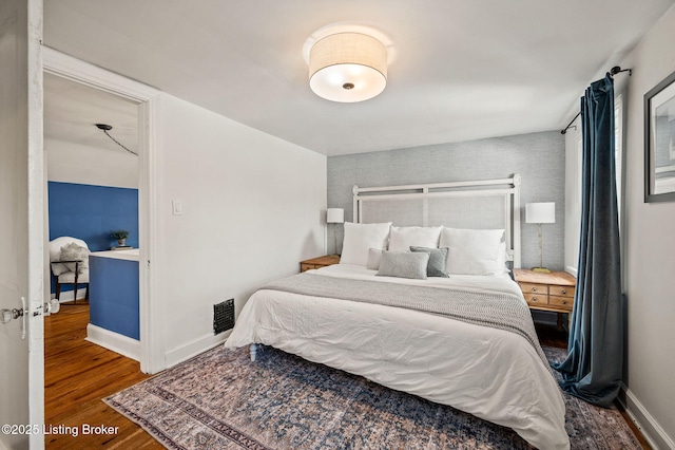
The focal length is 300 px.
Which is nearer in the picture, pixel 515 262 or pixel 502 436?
pixel 502 436

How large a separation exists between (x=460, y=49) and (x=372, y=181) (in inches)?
105

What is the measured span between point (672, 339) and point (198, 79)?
3313 mm

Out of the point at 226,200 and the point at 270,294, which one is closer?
the point at 270,294

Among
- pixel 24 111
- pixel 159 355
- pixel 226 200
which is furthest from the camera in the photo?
pixel 226 200

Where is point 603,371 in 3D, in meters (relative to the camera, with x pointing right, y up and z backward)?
(1.77, -0.97, -1.98)

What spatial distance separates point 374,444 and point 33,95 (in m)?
2.22

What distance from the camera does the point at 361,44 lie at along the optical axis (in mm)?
1652

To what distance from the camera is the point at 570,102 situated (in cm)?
266

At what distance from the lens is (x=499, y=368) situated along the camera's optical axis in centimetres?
164

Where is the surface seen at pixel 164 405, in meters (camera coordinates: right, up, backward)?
(-1.16, -1.21, -2.00)

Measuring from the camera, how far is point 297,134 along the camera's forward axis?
3631 millimetres

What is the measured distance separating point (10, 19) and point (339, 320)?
2250 millimetres

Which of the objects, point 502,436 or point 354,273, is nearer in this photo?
point 502,436

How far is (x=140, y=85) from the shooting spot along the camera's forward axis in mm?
2307

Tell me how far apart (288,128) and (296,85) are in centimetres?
111

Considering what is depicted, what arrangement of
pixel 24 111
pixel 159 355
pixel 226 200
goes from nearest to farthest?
pixel 24 111 → pixel 159 355 → pixel 226 200

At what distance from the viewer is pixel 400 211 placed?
4.23 meters

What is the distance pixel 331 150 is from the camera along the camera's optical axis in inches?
174

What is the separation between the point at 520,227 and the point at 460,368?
8.14 ft

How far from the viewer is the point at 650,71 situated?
5.60 ft

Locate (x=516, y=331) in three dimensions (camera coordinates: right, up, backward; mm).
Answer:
(1017, -603, -1690)

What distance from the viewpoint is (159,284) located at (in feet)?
8.07
